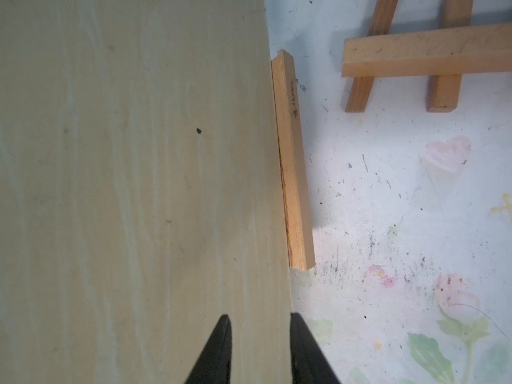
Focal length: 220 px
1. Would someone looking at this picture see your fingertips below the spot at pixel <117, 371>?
No.
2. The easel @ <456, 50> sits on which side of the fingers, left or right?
That's right.
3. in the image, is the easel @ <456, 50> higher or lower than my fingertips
The easel @ <456, 50> is higher in the image.
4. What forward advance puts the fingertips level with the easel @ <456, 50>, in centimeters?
Approximately 14.5 cm.
